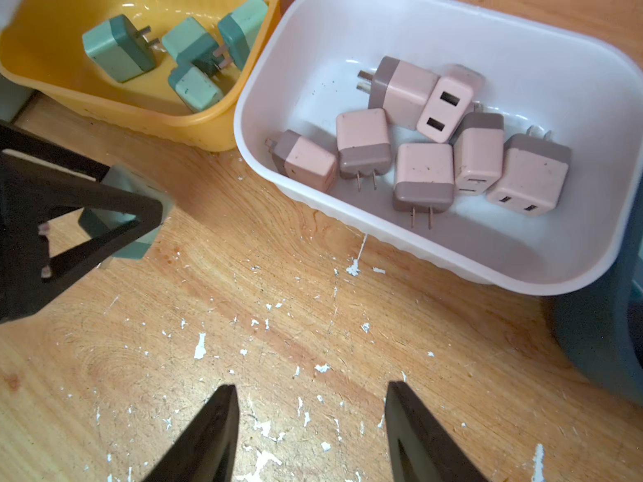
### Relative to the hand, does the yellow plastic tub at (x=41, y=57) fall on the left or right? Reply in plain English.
To center on the yellow plastic tub, the arm must translate left.

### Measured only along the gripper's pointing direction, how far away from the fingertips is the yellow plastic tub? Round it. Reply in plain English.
The forward distance from the fingertips along the gripper's pointing direction to the yellow plastic tub is 25 centimetres.

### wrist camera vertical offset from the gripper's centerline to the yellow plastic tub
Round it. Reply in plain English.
In the tool frame, the yellow plastic tub's up/down displacement from the approach line is 12 centimetres up.

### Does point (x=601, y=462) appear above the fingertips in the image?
No.

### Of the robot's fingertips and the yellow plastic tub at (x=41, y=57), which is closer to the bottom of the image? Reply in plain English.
The robot's fingertips are nearer the bottom of the image than the yellow plastic tub at (x=41, y=57).

